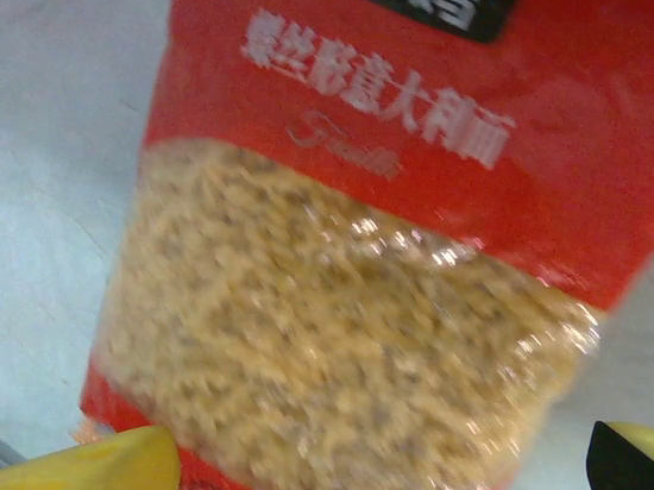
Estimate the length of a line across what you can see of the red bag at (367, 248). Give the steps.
True size ~ 15.2 cm
Edges: (137, 196), (614, 305)
Apparent size = sqrt((614 - 137)**2 + (305 - 196)**2) = 489 px
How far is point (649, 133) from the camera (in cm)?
11.3
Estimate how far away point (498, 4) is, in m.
0.11
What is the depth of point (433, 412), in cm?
13.9
